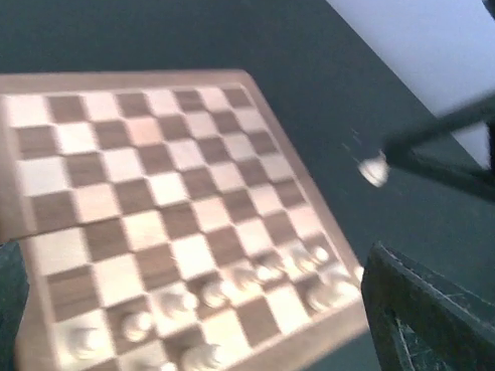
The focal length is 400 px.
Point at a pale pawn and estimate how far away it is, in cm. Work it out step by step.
Position in the image: (137, 325)
Edges: (122, 332), (153, 321)
Size in the image = sqrt((153 - 122)^2 + (332 - 321)^2) = 33 px
True size: about 2.1 cm
Depth = focal length * true size / size in the image = 400 * 2.1 / 33 = 25.5 cm
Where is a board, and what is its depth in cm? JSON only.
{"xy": [144, 189], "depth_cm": 31.7}
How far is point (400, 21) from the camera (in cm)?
70.7
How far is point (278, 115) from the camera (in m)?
0.483
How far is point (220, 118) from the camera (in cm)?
40.3
